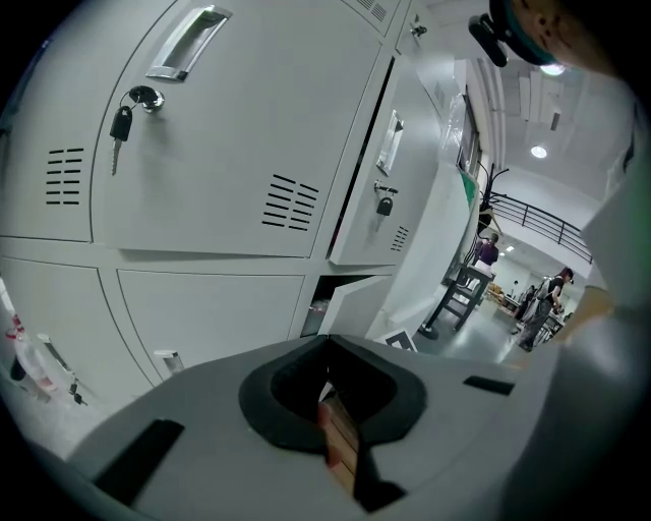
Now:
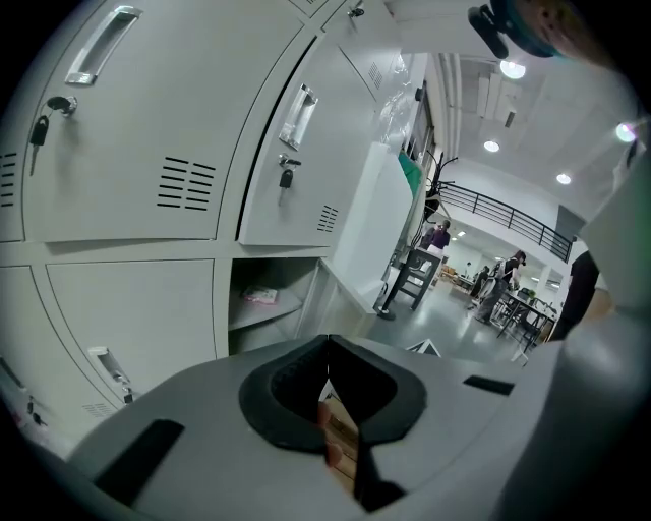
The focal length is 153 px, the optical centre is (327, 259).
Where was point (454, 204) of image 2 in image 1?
[504, 216]
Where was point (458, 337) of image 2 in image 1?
[497, 361]
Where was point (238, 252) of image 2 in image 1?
[325, 270]
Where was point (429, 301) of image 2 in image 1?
[472, 321]
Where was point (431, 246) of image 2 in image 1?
[479, 262]
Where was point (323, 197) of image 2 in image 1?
[400, 219]
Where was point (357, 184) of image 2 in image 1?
[425, 204]
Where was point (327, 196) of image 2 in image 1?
[402, 218]
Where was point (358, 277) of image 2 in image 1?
[415, 294]
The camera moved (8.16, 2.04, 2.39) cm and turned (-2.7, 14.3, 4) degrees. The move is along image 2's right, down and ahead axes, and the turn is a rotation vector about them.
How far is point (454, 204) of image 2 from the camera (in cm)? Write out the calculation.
Same point in image 1: (504, 216)
Lens distortion: too large to triangulate
Depth ≈ 475.2 cm
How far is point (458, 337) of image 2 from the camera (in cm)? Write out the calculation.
Same point in image 1: (497, 361)
Lens distortion: too large to triangulate
Depth ≈ 157.9 cm
